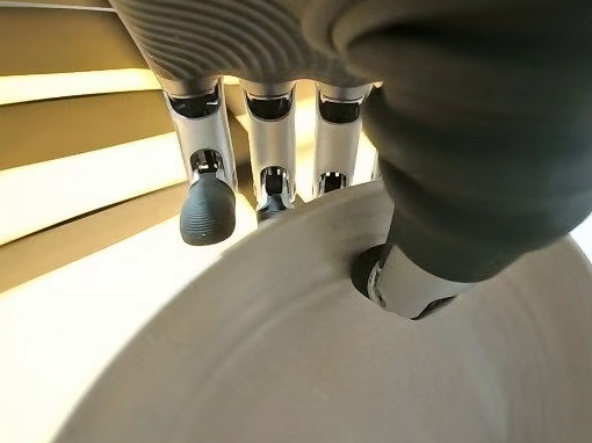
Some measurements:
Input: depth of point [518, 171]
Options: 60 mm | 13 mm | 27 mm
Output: 60 mm
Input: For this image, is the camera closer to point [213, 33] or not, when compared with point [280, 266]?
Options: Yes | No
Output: Yes
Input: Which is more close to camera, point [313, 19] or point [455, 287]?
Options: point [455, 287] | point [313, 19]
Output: point [313, 19]
